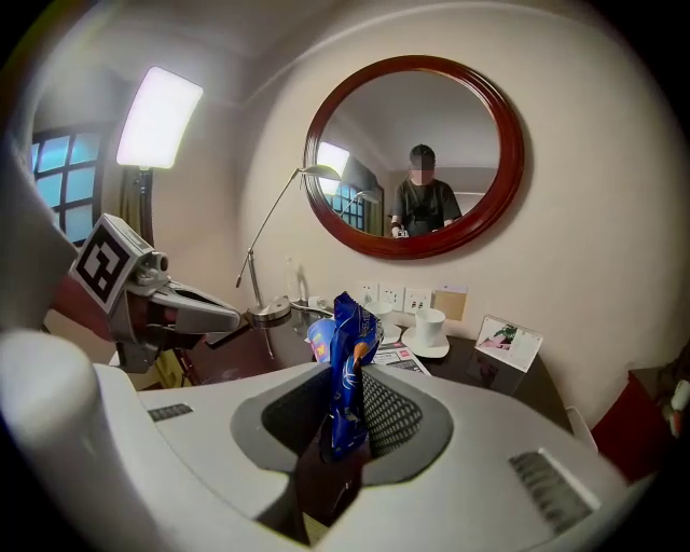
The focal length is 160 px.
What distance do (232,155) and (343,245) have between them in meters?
1.15

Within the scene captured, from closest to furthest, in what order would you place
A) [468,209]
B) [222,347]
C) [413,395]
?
1. [413,395]
2. [468,209]
3. [222,347]

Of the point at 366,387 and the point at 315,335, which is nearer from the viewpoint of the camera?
the point at 366,387

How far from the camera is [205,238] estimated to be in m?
0.86

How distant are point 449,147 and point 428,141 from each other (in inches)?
2.55

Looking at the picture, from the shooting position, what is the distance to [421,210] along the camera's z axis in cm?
44.6

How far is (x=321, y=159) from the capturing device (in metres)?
0.58

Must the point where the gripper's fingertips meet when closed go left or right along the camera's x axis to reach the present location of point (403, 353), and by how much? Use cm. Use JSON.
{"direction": "right", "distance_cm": 15.1}

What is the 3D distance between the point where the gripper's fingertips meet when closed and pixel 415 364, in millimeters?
313

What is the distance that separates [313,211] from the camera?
0.67m

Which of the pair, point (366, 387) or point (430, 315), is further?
point (430, 315)

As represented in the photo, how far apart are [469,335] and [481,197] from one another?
1.395 feet

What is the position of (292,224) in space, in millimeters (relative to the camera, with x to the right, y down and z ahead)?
(-256, -263, 746)

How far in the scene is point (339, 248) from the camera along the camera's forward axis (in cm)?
64.1

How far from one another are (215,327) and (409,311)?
540 millimetres

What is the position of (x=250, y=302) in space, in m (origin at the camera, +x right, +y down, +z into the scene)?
(-0.723, 0.178, 1.134)

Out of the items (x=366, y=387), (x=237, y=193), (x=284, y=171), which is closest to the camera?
(x=366, y=387)

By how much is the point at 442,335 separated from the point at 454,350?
61 mm

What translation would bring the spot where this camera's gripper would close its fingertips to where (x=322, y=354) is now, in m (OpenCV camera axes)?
(-0.044, 0.116, 0.240)

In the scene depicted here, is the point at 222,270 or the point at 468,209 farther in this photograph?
the point at 222,270

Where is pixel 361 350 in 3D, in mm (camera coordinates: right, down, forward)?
(11, 47, 101)

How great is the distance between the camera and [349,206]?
1.855 feet

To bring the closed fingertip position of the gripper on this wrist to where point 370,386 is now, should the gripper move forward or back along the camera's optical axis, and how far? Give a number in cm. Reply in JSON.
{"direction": "back", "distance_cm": 2.1}

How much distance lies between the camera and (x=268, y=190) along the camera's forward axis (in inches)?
31.19

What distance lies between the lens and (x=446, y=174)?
1.249ft

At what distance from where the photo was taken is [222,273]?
1.01 m

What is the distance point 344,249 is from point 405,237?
0.24 metres
